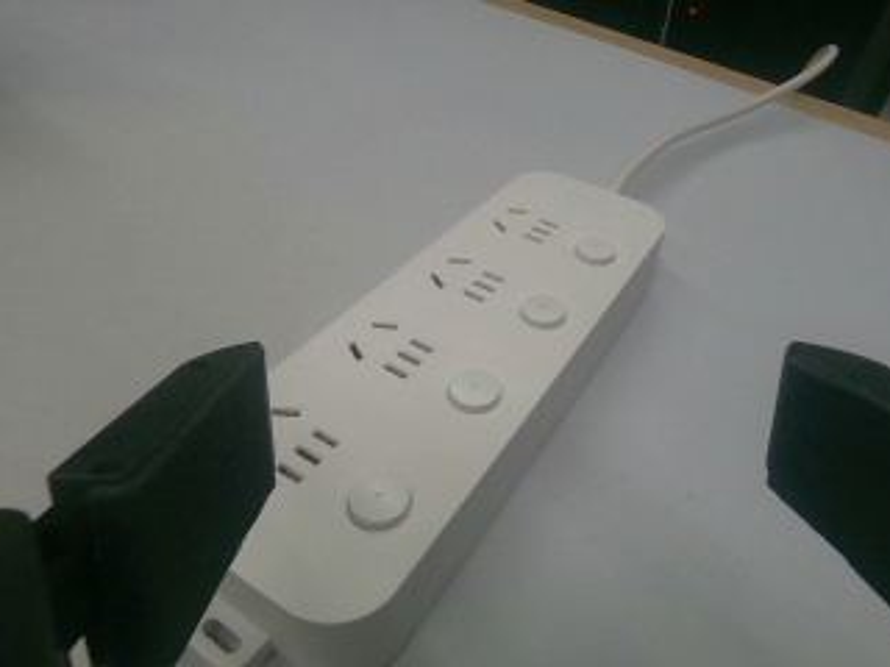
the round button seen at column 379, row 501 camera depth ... 14 cm.
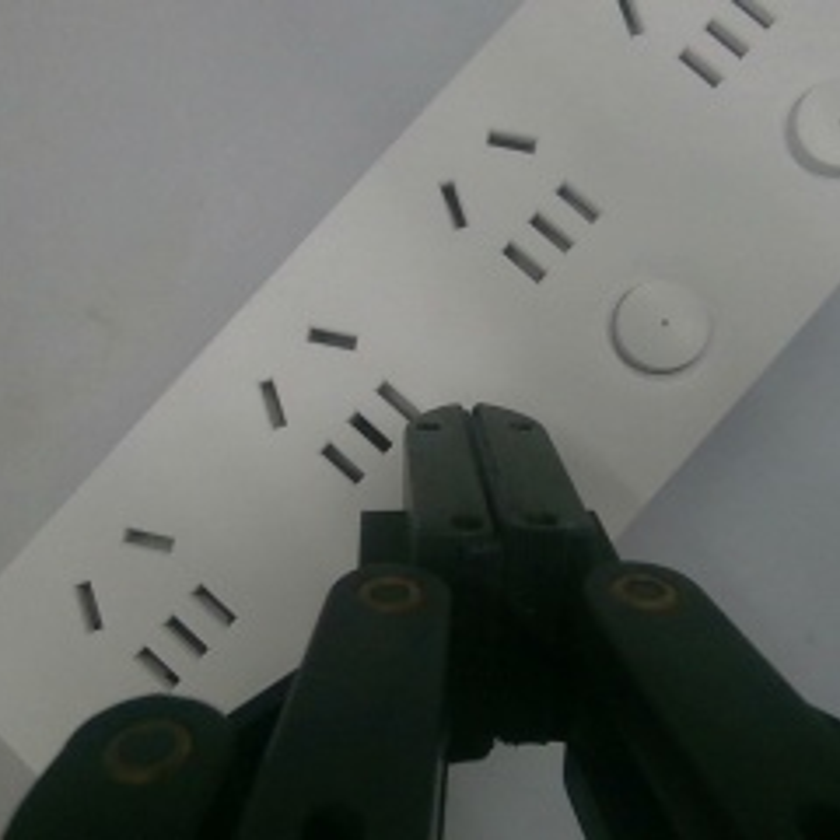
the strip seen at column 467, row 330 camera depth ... 12 cm.
